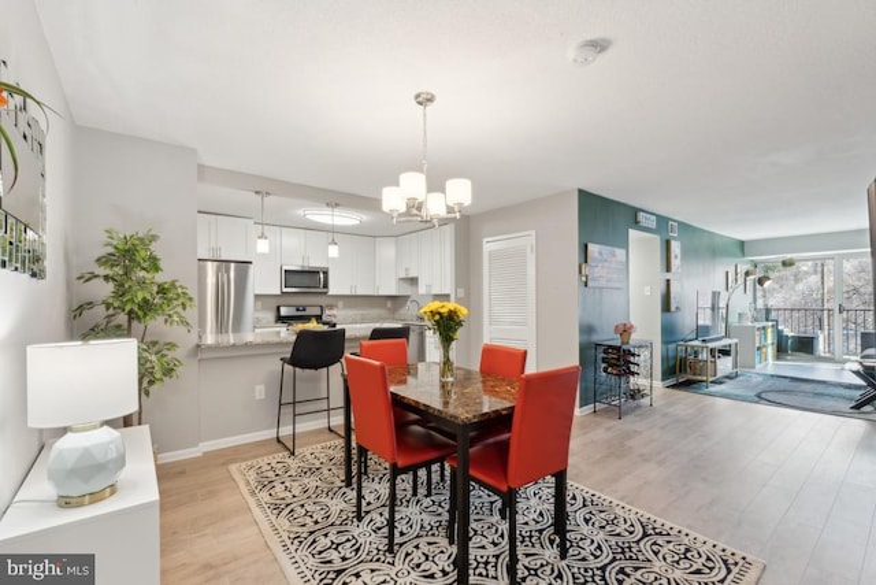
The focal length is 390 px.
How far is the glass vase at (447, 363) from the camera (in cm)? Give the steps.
Edge pixels: (446, 340), (447, 382)
Real size ≈ 25.0 cm
Apparent size = √((447 − 446)² + (382 − 340)²) = 42 px
Distance = focal length × real size ÷ apparent size = 390 × 25.0 ÷ 42 = 232.1 cm
